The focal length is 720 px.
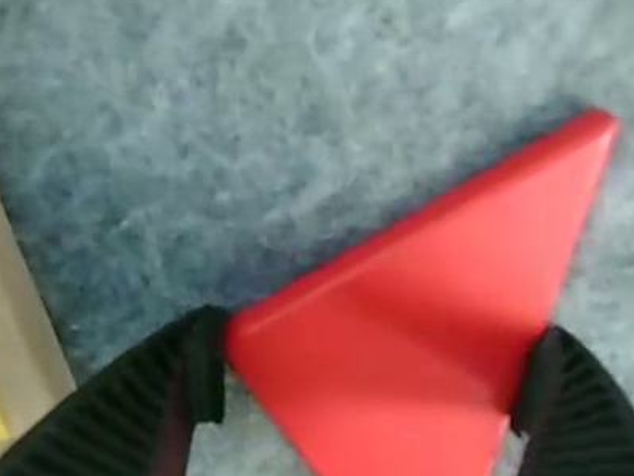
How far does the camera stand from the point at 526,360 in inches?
4.50

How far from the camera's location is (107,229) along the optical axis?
0.11 metres

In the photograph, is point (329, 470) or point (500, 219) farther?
point (329, 470)

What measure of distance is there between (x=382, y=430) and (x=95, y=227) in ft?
0.19

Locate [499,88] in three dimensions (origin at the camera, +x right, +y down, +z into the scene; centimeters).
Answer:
(2.6, -2.1, 10.4)

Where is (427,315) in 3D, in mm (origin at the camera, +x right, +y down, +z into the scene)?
(17, 12, 111)

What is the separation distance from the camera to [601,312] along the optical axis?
0.383 ft

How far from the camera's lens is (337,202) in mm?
111

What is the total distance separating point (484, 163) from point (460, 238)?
0.040 feet

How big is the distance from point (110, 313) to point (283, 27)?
55 mm

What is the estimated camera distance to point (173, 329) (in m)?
0.11

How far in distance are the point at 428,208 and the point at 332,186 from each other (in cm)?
1.5

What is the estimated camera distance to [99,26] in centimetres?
10.1

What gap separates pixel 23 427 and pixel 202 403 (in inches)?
1.30

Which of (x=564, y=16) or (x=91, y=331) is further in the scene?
(x=91, y=331)

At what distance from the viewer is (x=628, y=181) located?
0.356ft

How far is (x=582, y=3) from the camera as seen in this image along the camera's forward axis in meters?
0.10

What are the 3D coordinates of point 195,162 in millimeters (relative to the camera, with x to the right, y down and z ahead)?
(-19, -12, 109)

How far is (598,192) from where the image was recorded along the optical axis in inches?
4.30
